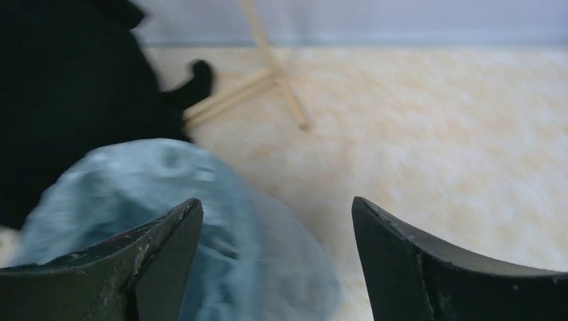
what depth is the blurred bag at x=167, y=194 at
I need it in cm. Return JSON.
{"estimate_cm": 27.1}

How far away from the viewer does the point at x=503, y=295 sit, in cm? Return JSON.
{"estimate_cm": 4.9}

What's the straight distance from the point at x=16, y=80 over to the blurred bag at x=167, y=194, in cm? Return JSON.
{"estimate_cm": 25.4}

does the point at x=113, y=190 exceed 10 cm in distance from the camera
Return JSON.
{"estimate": true}

